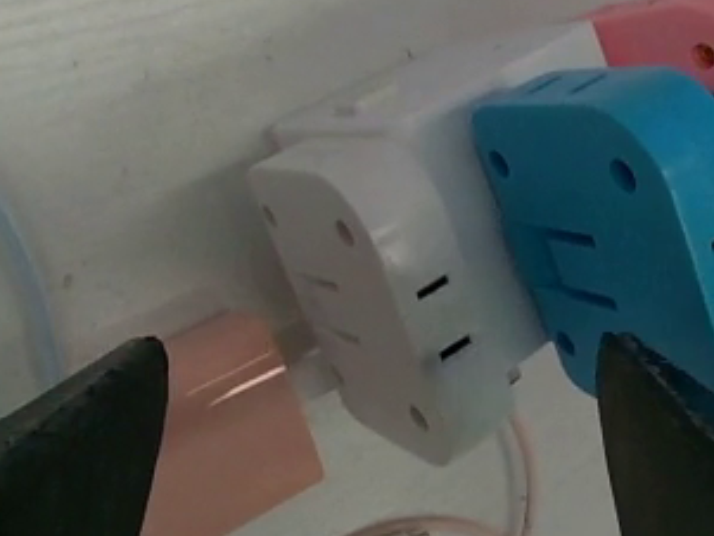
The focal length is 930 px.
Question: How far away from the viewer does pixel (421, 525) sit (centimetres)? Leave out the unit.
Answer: 25.8

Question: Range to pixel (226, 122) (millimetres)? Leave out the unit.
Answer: 220

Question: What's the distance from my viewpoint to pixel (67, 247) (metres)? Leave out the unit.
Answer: 0.208

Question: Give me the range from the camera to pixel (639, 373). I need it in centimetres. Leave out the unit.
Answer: 12.1

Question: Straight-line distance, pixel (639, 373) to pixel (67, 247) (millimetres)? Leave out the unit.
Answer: 135

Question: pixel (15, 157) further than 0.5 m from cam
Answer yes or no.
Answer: no

